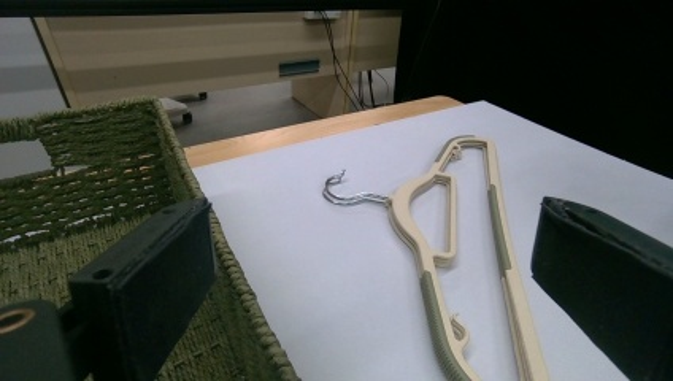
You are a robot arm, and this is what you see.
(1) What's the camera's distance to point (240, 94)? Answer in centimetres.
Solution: Approximately 225.0 cm.
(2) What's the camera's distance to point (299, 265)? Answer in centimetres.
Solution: Approximately 31.8 cm.
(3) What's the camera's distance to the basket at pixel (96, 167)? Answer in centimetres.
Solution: Approximately 31.0 cm.
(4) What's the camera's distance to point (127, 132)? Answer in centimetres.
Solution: Approximately 31.1 cm.
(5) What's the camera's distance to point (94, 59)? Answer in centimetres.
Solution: Approximately 117.1 cm.
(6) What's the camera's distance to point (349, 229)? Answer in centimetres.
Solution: Approximately 36.5 cm.
